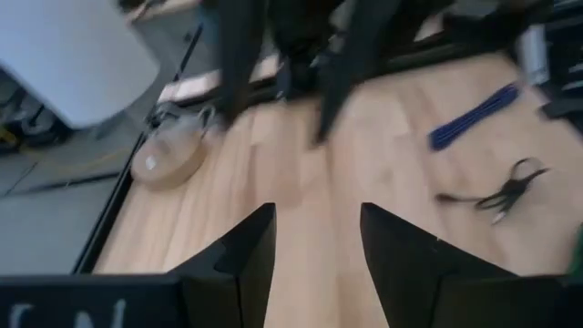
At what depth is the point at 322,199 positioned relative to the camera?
0.435 metres

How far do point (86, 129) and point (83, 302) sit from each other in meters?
3.169

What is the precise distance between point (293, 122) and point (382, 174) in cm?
20.8

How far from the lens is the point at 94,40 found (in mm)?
369

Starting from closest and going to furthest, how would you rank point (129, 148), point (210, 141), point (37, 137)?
point (210, 141) → point (129, 148) → point (37, 137)

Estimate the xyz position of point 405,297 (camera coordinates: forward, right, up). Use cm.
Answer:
(7.4, 2.8, -3.3)

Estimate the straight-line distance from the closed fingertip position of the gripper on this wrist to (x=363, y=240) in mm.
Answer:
17

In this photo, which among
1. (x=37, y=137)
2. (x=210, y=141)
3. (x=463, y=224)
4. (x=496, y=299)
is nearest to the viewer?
(x=496, y=299)

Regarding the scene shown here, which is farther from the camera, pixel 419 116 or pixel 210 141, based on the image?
pixel 210 141

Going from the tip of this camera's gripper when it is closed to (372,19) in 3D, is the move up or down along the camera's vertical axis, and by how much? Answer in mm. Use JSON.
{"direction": "up", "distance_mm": 68}

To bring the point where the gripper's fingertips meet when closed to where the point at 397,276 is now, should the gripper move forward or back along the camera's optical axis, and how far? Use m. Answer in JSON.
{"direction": "back", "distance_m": 0.032}

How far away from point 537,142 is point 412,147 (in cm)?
16.2

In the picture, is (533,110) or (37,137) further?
(37,137)

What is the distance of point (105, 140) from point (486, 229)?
274.1cm

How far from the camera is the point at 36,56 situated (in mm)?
351

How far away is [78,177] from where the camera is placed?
2.174 metres

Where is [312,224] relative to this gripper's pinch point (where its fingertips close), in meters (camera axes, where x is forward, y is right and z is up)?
(0.304, 0.016, -0.062)

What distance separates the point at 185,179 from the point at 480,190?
1.536 ft

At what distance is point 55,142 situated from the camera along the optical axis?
2537 mm

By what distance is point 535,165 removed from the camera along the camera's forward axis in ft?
1.251

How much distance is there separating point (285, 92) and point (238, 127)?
0.120 metres

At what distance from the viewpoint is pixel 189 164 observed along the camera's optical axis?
21.04 inches

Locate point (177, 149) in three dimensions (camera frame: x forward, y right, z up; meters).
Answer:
(0.553, -0.219, 0.032)

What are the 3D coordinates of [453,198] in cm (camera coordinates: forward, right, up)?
(38.2, 20.7, -4.1)

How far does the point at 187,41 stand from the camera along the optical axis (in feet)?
9.596

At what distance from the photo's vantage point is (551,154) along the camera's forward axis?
38.4 cm
